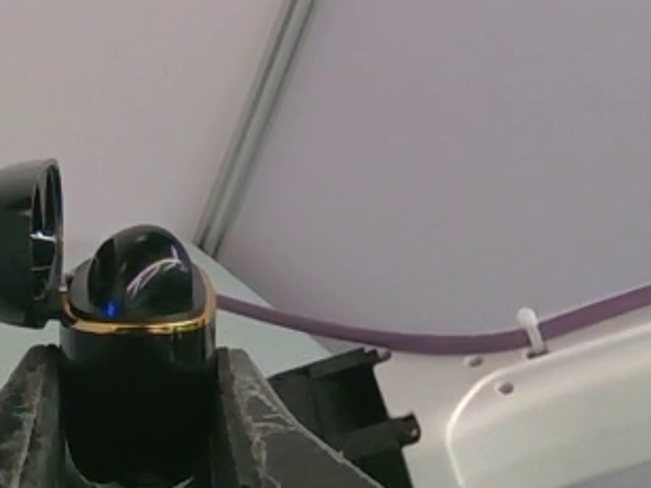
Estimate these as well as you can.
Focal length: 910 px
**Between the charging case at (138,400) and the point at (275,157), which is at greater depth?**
The point at (275,157)

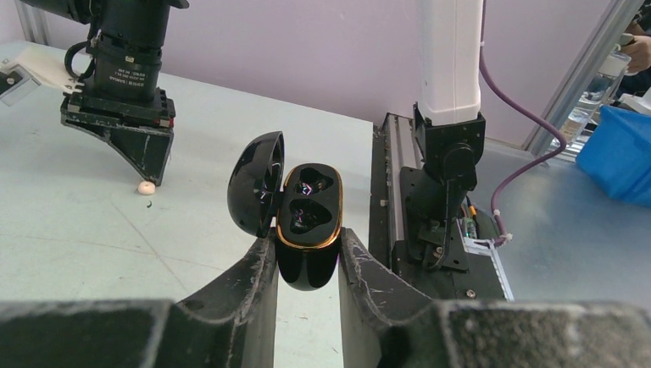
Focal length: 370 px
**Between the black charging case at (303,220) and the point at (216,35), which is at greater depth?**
The point at (216,35)

